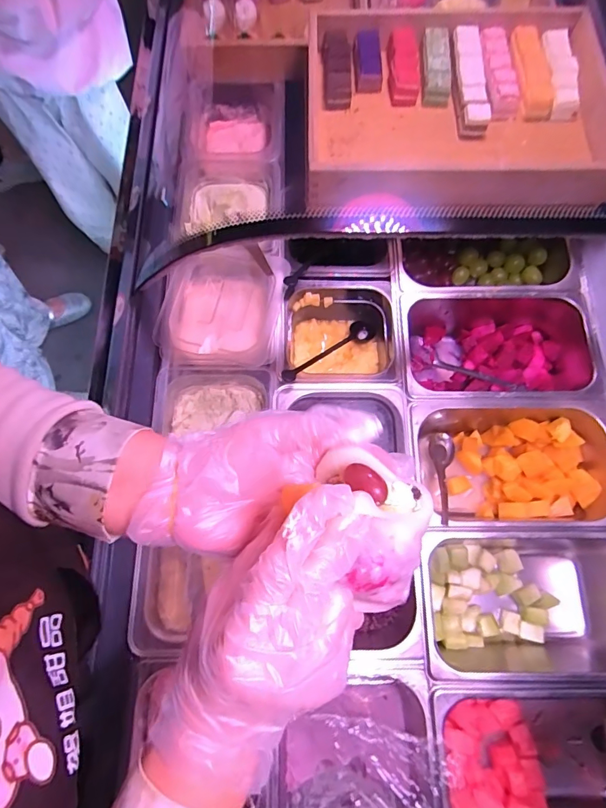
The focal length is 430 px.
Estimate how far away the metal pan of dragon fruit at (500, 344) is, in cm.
62.5
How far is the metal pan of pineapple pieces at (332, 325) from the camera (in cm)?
62.8
